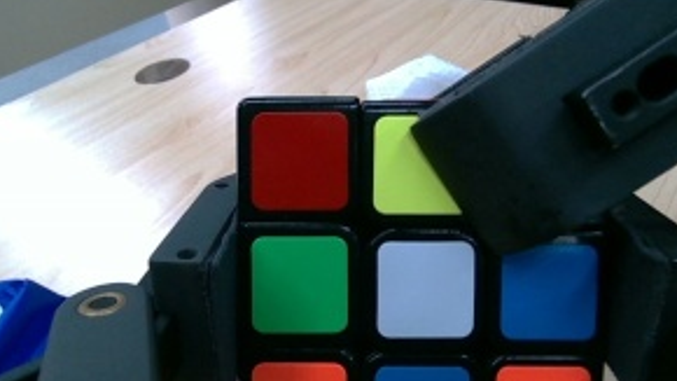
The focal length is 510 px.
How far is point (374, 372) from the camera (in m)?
0.081
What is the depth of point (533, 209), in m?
0.069
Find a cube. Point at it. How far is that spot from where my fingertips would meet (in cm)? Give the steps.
Where the fingertips would meet: at (399, 232), depth ≈ 11.4 cm
Cube: at (423, 293), depth ≈ 7.9 cm
Forward = object depth - fingertip depth = 7.9 - 11.4 = -3.5 cm
Right of the fingertips ≈ 0.1 cm
Down from the fingertips ≈ 0.7 cm
Straight-line distance = √(forward² + right² + down²) = √((-3.5)² + 0.1² + 0.7²) = 3.6 cm
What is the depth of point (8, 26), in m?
1.347
